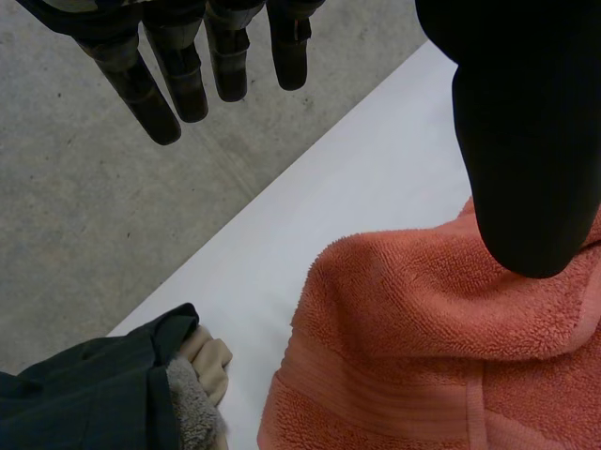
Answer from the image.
I need to know: is pixel (181, 155) over 100 centimeters from the camera? Return a boolean.
=> False
If I'm looking through this camera, how far away is pixel (24, 149)? Use a full sentence.
=> The estimated depth of pixel (24, 149) from the camera is 52.0 centimeters.
How far off is pixel (181, 155) from pixel (177, 195)? Tell me briefly.
=> Going straight from pixel (177, 195) to pixel (181, 155) covers 7.0 centimeters.
Estimate the distance between the camera and pixel (108, 188). Use a full sentence.
=> In this image, the depth of pixel (108, 188) is roughly 58.4 centimeters.
Now find how far pixel (24, 149) is from pixel (257, 154). Use a full sentence.
=> Measured point to point, pixel (257, 154) and pixel (24, 149) are 36.5 centimeters apart.
